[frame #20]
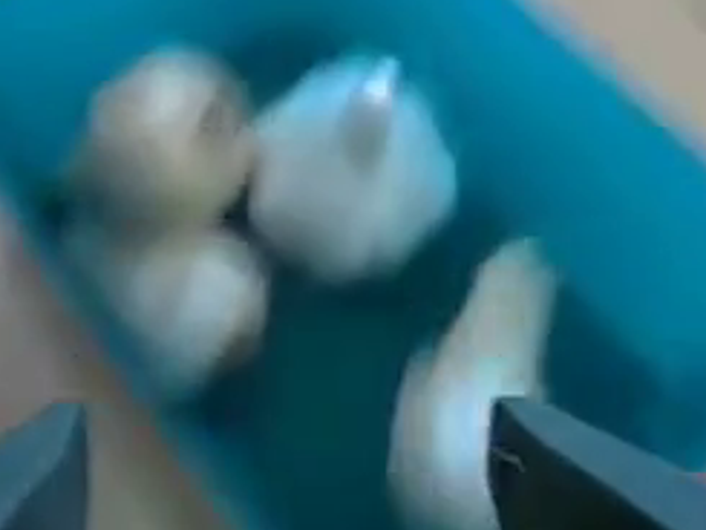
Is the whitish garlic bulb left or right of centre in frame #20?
left
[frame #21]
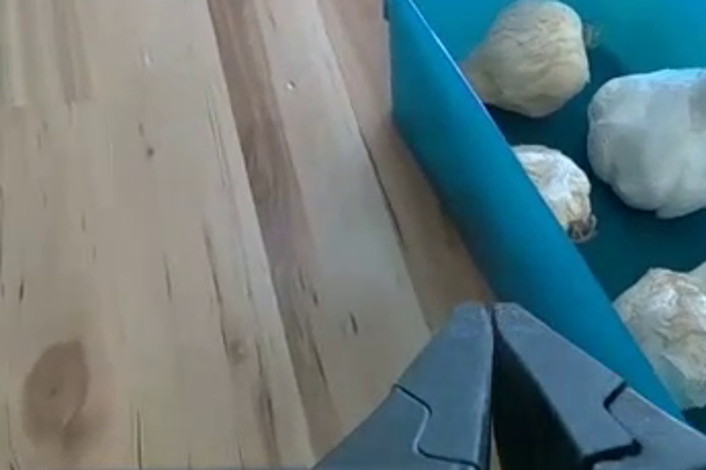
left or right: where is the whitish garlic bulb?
right
